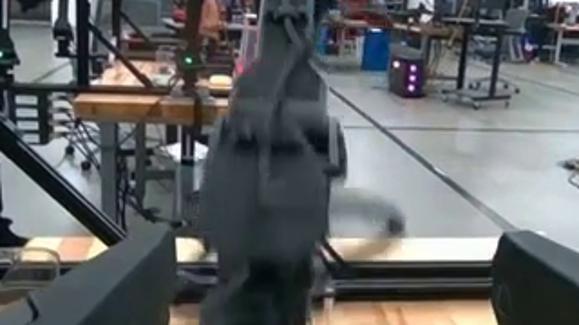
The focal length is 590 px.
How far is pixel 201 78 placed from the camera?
79.31 inches

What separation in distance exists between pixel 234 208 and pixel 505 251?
0.625 feet

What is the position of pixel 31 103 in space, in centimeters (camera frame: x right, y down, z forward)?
(-84.4, -19.4, 190.8)

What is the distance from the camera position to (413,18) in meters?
5.738

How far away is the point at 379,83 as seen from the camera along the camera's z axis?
20.656 feet

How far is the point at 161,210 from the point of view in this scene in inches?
112.94

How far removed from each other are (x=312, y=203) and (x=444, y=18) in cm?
572.7

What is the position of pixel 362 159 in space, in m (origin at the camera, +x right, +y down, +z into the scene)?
(0.517, -0.023, 4.187)

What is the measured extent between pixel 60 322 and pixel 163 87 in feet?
6.348

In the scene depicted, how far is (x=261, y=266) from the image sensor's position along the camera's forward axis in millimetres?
285

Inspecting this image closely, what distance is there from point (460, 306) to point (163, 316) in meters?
0.689

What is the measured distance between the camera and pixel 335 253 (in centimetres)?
80.0

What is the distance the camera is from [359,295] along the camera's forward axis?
734mm

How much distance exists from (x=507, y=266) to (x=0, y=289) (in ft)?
2.230

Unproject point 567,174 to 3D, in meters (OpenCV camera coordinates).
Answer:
(1.921, 0.078, 4.083)

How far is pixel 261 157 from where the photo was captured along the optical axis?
28.3 centimetres

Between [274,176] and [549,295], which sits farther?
[274,176]

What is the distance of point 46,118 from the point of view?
1915 mm

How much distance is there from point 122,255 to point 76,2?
1.964 m
